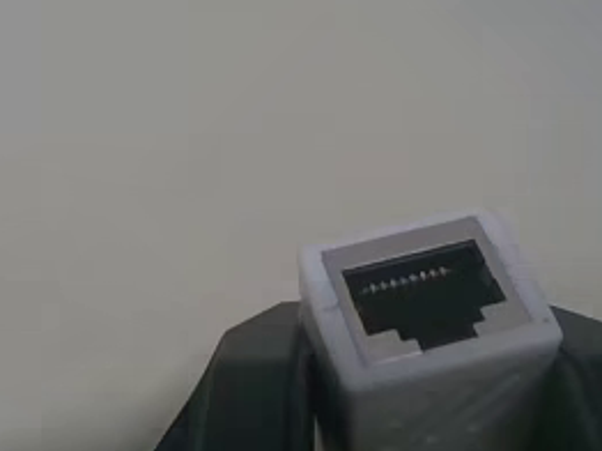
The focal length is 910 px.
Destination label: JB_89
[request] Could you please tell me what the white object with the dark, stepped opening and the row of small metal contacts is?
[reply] It appears to be a white network coupler with an Ethernet-style socket.
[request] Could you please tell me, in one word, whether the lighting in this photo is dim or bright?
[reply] Dim
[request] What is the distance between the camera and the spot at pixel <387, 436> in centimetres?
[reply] 8.2 centimeters or so.
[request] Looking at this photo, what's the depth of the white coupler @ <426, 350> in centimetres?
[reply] 7.8 centimeters from the camera.
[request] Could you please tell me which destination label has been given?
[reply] The destination label given is JB_89.
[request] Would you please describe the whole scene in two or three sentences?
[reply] A white, box-shaped connector with a network-style socket facing the camera is held between dark gripper fingers at the bottom right. The background is a plain, greyish surface with nothing else clearly visible on it.
